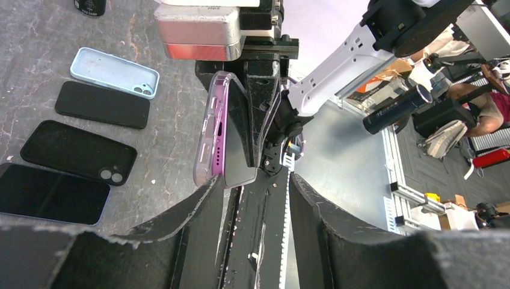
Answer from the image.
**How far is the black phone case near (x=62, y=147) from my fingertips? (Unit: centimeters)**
The black phone case near (x=62, y=147) lies roughly 41.5 cm from the fingertips.

